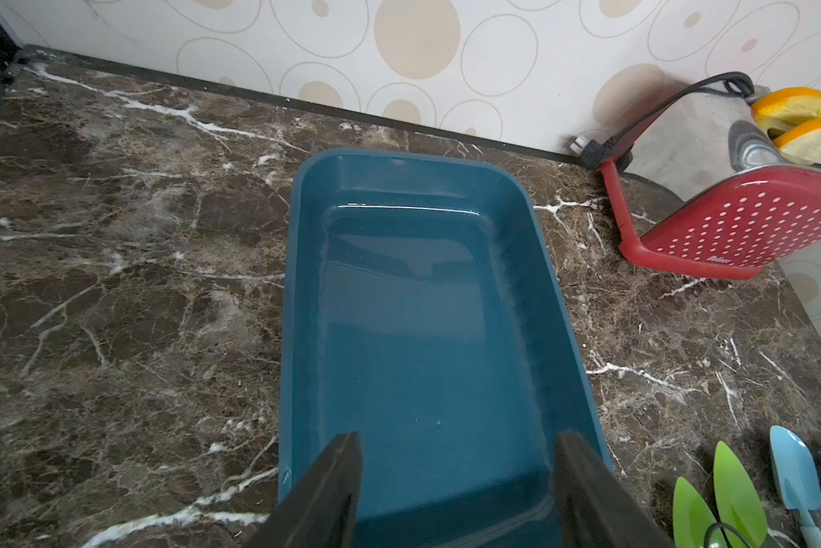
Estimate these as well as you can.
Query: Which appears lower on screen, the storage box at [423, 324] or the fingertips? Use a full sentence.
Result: The fingertips are lower in the image.
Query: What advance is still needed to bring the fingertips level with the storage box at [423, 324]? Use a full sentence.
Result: Projected onto the approach axis, the distance from the fingertips to the storage box comes to 21.7 cm.
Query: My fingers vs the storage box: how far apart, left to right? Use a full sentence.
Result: The lateral move that lines the hand up with the storage box is 3.4 cm left.
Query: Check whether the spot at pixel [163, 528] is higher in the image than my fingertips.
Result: No.
